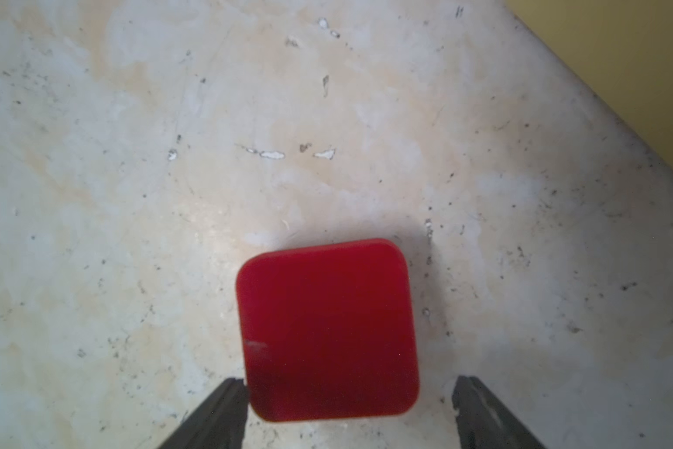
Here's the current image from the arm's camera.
delta to the flat red rounded-square box at (327, 331) (gripper frame):
left: 0.8 centimetres, up: 1.7 centimetres and forward: 0.3 centimetres
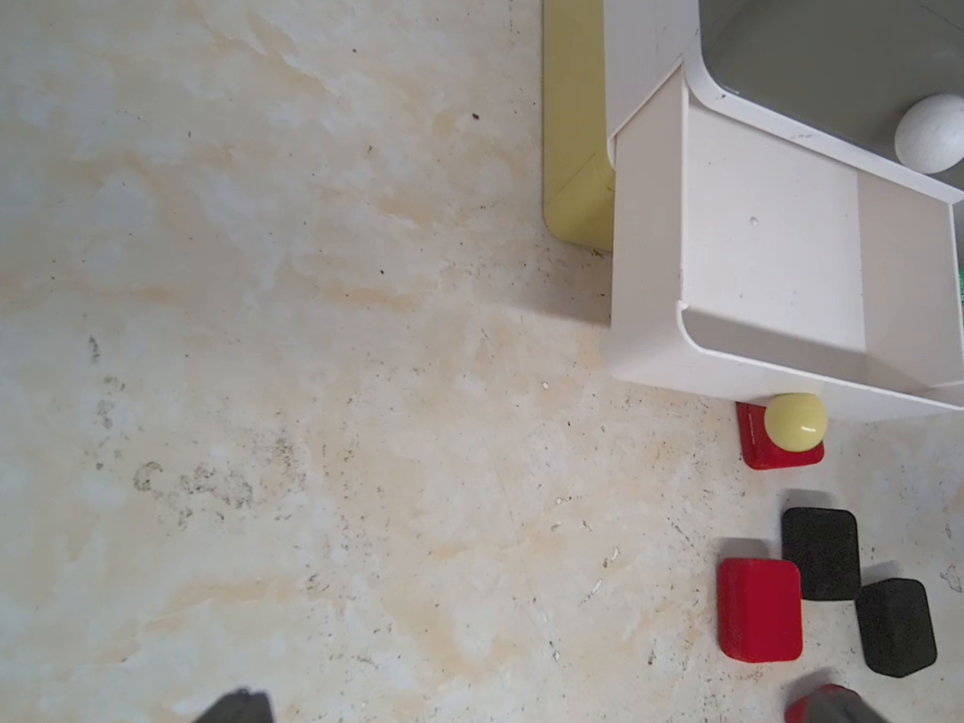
delta to the drawer at (838, 15) (gripper frame):
right: 11.0 centimetres, up: 10.4 centimetres and forward: 17.1 centimetres
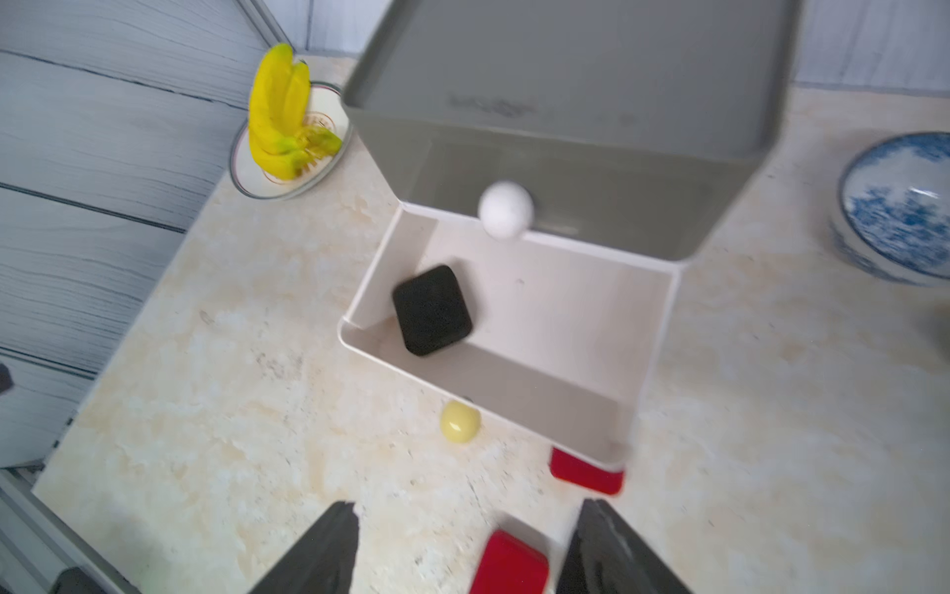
delta to the white knob at (506, 208) (gripper frame):
right: 1.7 centimetres, up: 5.8 centimetres and forward: 11.2 centimetres
